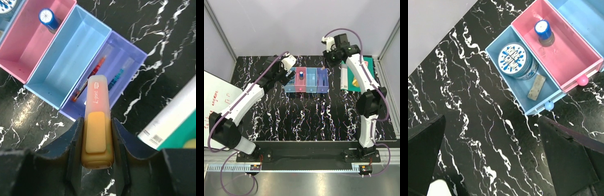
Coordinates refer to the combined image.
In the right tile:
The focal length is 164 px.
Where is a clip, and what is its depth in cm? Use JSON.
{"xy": [537, 87], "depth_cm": 34.7}
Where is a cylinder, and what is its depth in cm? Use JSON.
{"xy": [543, 29], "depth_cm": 30.0}
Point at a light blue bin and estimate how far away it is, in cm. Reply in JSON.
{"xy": [506, 78], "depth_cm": 32.8}
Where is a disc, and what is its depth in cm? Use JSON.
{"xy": [516, 59], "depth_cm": 31.2}
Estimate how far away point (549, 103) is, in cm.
30.6
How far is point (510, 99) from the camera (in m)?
0.39
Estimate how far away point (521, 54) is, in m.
0.31
